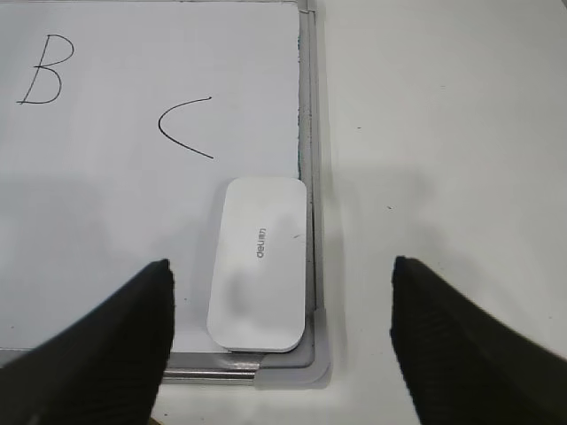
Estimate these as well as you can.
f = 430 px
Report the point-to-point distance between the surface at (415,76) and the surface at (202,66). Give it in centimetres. 22.4
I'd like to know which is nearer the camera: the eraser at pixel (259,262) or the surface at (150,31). eraser at pixel (259,262)
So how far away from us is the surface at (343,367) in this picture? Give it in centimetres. 29.7
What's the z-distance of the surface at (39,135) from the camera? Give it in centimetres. 40.1
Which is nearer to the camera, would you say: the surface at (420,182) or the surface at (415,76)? surface at (420,182)
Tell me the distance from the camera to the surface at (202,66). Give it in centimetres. 45.7
